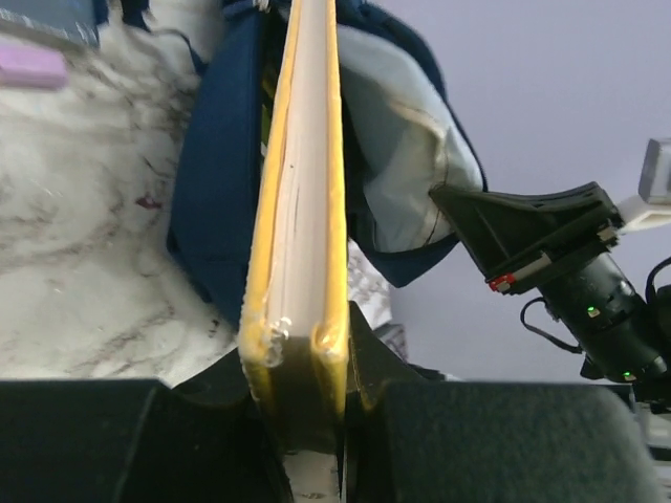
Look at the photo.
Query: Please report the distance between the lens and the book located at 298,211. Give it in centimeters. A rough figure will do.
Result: Around 6cm.
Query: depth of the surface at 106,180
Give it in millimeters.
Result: Around 312mm.
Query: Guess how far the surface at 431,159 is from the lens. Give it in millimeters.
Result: Around 320mm.
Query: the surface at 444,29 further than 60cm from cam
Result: Yes.
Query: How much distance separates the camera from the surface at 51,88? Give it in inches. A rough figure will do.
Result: Around 11in.
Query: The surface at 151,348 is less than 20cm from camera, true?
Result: No.
